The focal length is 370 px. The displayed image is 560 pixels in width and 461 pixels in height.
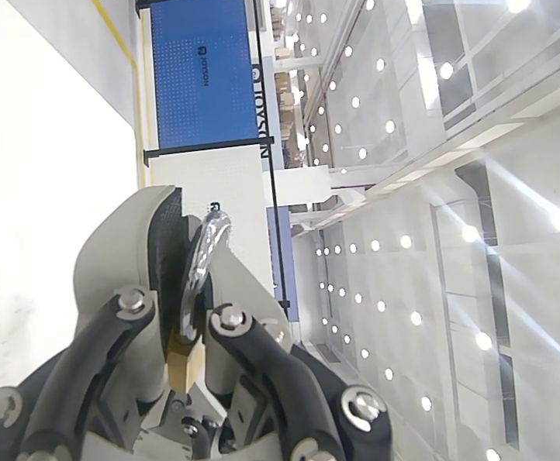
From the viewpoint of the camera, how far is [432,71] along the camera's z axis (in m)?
5.549

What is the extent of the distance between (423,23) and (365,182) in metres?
2.451

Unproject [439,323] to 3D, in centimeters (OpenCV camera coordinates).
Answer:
(235.1, 139.8, 618.5)

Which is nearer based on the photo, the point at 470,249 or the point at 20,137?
the point at 20,137

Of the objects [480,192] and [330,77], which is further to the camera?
[330,77]

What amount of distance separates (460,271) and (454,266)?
128 mm

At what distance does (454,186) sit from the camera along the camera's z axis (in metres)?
5.815

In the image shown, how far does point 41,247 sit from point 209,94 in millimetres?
3209

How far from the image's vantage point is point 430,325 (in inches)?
251.35

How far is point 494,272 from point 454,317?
94.8cm

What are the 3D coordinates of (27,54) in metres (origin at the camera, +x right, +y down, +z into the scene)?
(-0.260, -0.187, 0.333)

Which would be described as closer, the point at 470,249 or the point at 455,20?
the point at 455,20

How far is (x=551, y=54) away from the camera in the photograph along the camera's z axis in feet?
13.641

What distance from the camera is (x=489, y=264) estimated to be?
17.727ft

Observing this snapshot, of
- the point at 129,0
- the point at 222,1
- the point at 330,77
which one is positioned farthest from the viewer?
the point at 330,77

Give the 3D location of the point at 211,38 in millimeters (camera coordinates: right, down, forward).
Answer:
(-607, -1764, 3298)

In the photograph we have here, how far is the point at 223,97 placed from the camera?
3.296 metres

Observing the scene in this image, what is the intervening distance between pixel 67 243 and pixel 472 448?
6.847 m

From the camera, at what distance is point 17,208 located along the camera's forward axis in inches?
12.12

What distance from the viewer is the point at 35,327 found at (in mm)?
332

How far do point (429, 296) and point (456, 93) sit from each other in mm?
2976

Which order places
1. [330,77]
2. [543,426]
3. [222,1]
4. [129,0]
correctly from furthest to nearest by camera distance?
1. [330,77]
2. [543,426]
3. [222,1]
4. [129,0]

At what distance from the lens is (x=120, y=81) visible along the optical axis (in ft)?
8.689
